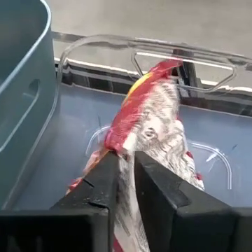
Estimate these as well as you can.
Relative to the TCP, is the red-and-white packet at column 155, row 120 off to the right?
Yes
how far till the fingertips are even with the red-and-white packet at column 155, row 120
2.3 cm
